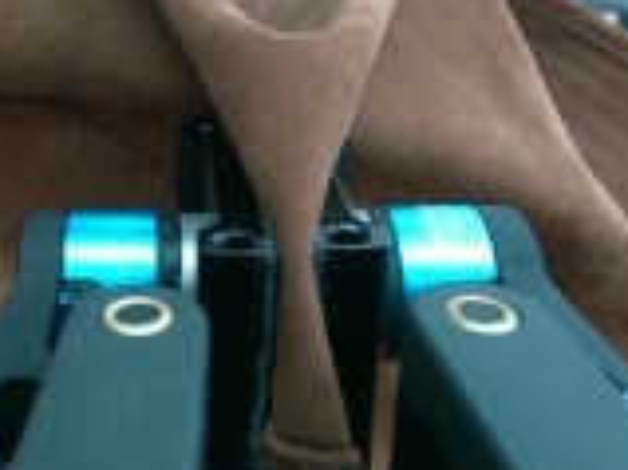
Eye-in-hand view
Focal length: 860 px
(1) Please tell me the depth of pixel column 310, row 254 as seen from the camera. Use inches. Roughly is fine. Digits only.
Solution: 3
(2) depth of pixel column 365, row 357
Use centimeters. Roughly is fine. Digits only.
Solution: 9
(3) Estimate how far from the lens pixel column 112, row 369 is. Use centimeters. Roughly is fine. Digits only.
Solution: 7
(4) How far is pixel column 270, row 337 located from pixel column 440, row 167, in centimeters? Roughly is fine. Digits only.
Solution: 5
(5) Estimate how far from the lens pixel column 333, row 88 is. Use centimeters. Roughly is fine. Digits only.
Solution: 9
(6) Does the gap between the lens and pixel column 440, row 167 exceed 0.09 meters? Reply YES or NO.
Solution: YES
